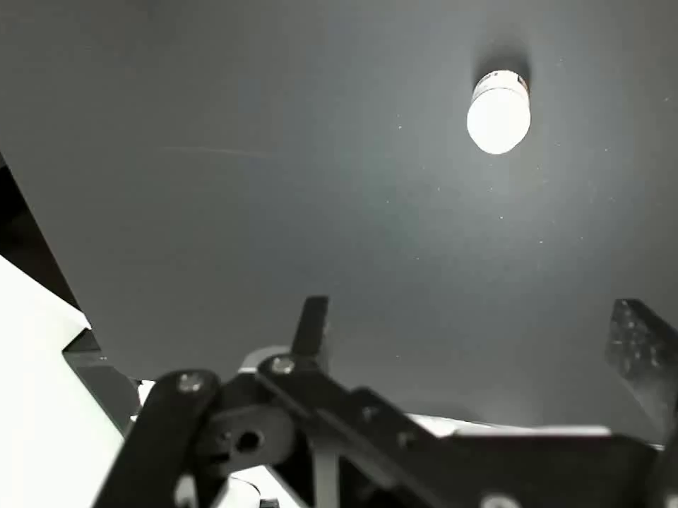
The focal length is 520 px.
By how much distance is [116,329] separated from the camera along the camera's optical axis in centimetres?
93.9

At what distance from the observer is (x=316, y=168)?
2.115 feet

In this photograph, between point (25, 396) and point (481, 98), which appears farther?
point (25, 396)

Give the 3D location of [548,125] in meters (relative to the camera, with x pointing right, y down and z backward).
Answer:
(0.223, -0.137, -0.537)

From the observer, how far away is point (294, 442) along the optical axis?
0.12 metres

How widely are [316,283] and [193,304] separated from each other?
8.80 inches

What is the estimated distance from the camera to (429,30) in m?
0.52

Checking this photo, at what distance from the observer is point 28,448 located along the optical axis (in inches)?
43.28

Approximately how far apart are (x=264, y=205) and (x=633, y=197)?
0.45m

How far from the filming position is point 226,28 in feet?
1.89

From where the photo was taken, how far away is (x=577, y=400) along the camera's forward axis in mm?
747

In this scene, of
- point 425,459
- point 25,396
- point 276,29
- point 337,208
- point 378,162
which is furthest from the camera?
point 25,396

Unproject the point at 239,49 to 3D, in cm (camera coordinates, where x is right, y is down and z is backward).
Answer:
(-10.9, -22.7, -58.6)

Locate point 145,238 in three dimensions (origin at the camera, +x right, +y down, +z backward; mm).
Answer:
(-286, -23, -794)

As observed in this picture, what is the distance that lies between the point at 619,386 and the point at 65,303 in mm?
1117

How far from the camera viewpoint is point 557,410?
2.528 feet

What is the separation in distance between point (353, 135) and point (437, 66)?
125 millimetres

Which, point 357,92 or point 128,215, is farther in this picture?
point 128,215

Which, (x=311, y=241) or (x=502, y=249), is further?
(x=311, y=241)

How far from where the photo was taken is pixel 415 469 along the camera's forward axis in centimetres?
7.7

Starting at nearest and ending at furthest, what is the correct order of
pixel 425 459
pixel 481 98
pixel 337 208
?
1. pixel 425 459
2. pixel 481 98
3. pixel 337 208

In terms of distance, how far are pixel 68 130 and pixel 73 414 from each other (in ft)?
2.43

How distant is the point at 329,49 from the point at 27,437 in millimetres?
1012
